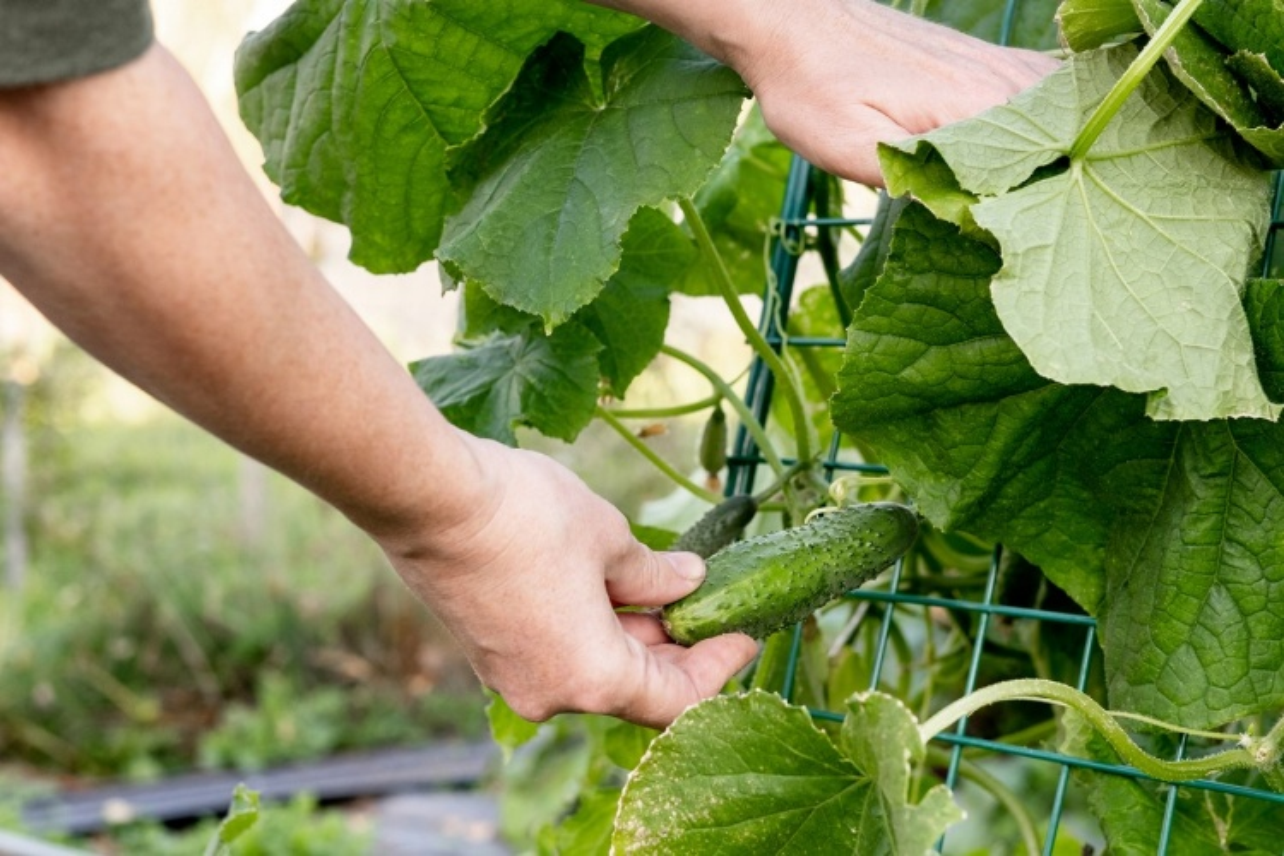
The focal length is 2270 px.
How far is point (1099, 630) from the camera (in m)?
0.790
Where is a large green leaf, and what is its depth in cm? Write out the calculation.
Pixel: (586, 165)
Endpoints: (469, 278), (702, 55)
Size in the image = sqrt((702 - 469)^2 + (278 - 55)^2) = 323 px
Actual size: about 11.2 cm
Depth = focal length * actual size / size in the image = 2270 * 11.2 / 323 = 78.7 cm
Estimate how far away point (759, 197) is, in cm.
103.3
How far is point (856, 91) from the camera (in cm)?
73.4
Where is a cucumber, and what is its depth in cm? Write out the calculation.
Pixel: (791, 570)
Endpoints: (665, 629), (915, 516)
Size in the image = sqrt((915 - 665)^2 + (629 - 516)^2) = 274 px
Actual size: about 9.2 cm
Depth = focal length * actual size / size in the image = 2270 * 9.2 / 274 = 76.2 cm
